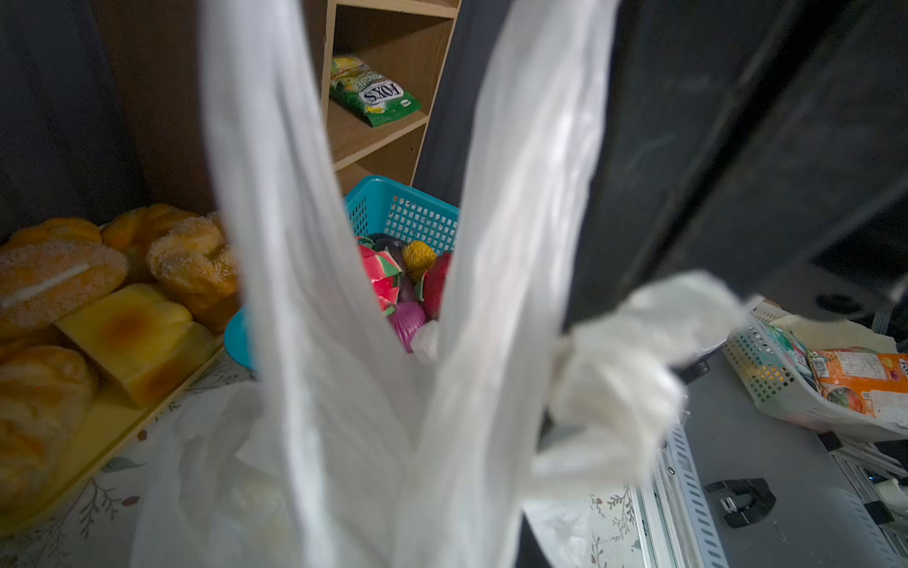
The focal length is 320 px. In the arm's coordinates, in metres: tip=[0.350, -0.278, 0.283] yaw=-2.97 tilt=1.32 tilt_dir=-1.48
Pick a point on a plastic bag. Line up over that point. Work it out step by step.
Plastic bag: at (408, 476)
Going straight down, the gripper lands: below the picture
Gap right in the picture ≈ -0.018 m
Gap up in the picture ≈ -0.014 m, after correcting for the viewing angle (in raw pixels, the point is above the landing spot)
Picture right, in the arm's axes = (cos(yaw), sin(yaw)) = (cos(-2.97), sin(-2.97)) = (-0.985, -0.171)
Picture up, in the arm's axes = (-sin(yaw), cos(yaw)) = (0.171, -0.985)
Move = gap right × picture right + gap up × picture up = -0.018 × (-0.985, -0.171) + (-0.014) × (0.171, -0.985) = (0.015, 0.017) m
Target = tip + move = (0.350, -0.278) + (0.015, 0.017) = (0.365, -0.261) m
Length of the move = √(0.015² + 0.017²) = 0.023 m
Lined up already (within 0.02 m)? 0.023 ≥ 0.02, so no
